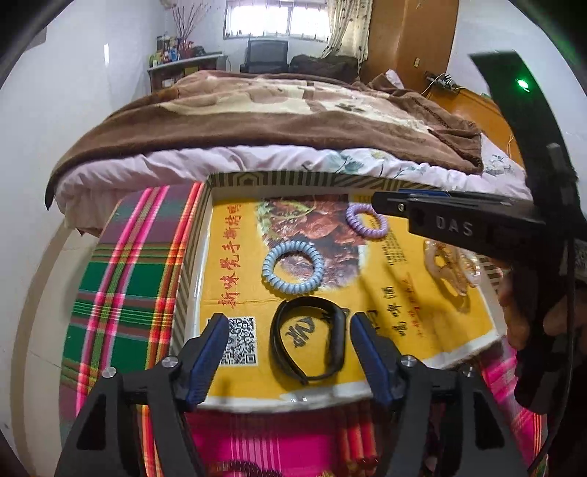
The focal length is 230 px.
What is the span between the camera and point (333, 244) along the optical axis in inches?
8.73

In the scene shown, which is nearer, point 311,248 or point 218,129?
point 311,248

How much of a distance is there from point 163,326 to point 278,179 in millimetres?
196

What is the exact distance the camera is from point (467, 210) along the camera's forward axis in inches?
2.88

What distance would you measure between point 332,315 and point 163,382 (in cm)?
12.7

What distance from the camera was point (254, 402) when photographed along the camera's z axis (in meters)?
0.130

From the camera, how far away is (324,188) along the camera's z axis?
0.267 m

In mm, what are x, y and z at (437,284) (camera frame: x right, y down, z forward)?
(156, 30, 202)

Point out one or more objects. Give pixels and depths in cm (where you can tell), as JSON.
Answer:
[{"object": "black band", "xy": [307, 339]}, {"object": "light blue coil bracelet", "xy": [293, 266]}, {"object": "plaid cloth", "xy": [124, 294], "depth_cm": 16.8}, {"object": "yellow printed floor", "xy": [403, 312], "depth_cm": 18.0}]

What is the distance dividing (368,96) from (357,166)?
3.733 ft

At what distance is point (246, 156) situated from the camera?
42.7 cm

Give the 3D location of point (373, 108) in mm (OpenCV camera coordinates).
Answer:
(409, -733, 886)

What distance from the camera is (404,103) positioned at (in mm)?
1107

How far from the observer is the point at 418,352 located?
0.158 m

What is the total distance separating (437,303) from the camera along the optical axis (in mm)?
188

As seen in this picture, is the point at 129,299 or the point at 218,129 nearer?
the point at 129,299

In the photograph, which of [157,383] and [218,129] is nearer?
[157,383]
